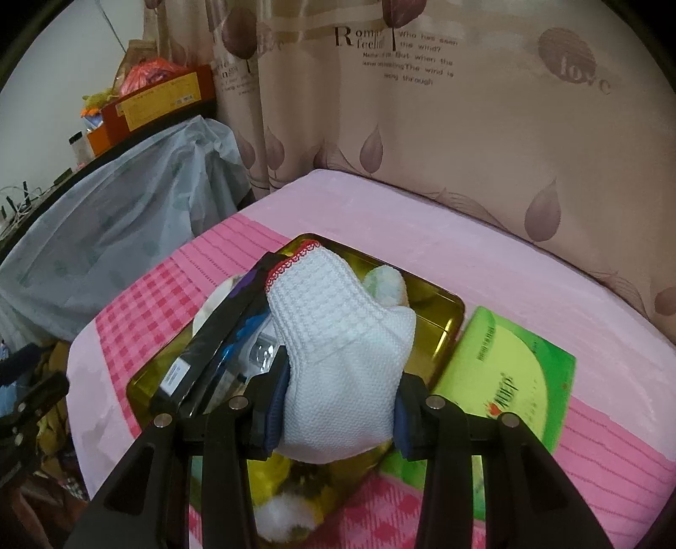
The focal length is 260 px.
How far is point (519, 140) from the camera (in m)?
0.228
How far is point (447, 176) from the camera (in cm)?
32.9
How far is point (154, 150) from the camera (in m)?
0.523
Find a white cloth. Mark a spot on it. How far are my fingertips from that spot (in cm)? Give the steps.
Where the fingertips would meet: at (339, 357), depth: about 12.9 cm
White cloth: at (348, 346), depth: about 10.2 cm
Ahead = object depth - fingertip depth = 10.2 - 12.9 = -2.7 cm
Right of the fingertips: about 0.3 cm
Down from the fingertips: about -1.3 cm
Total distance = sqrt(ahead^2 + right^2 + down^2) = sqrt((-2.7)^2 + 0.3^2 + (-1.3)^2) = 3.0 cm
